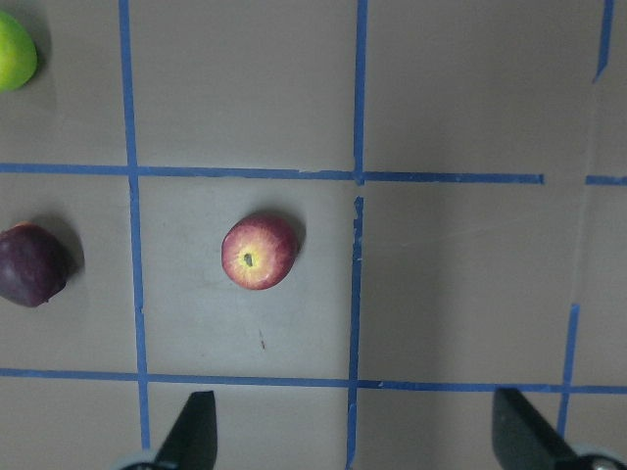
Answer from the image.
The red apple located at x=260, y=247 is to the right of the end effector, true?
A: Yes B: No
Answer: B
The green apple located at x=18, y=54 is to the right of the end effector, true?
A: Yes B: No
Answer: B
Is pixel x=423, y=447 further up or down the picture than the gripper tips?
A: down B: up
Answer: A
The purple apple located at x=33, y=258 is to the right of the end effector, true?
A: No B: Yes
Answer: A
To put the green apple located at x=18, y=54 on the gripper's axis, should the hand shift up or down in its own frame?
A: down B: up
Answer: B
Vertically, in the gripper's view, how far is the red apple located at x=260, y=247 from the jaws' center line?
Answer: Up by 0.017 m.
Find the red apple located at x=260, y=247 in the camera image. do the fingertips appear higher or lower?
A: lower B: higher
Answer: A
